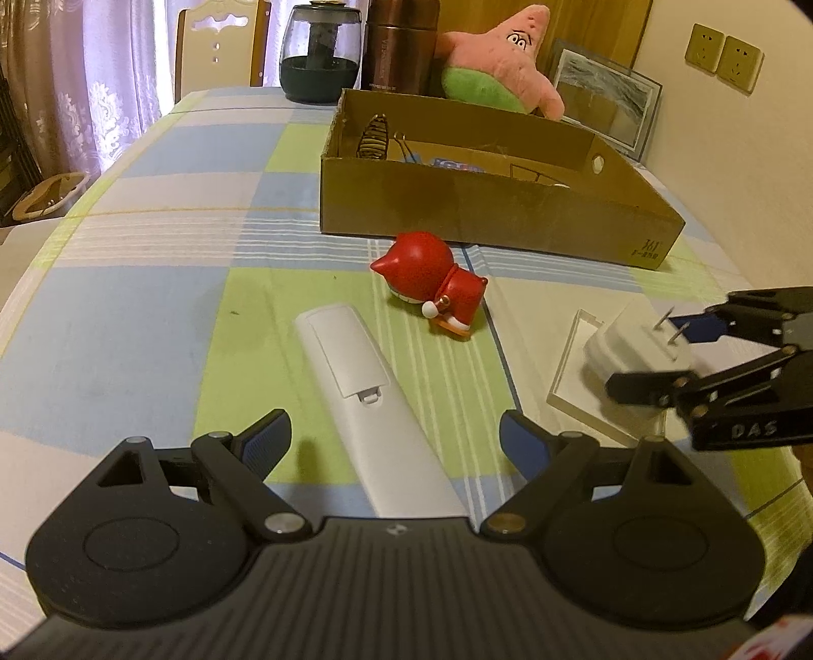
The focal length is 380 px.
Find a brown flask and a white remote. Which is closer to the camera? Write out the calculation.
Brown flask: pixel (402, 28), depth ≈ 42.5 cm
White remote: pixel (405, 482), depth ≈ 15.9 cm
Depths: 15.9 < 42.5
Closer to the camera: white remote
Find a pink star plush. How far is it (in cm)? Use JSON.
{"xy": [492, 67], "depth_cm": 45.9}
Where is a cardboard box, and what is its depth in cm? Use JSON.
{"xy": [537, 195], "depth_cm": 26.1}
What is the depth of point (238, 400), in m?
0.181
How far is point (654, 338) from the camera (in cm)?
17.6
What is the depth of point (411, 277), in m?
0.221
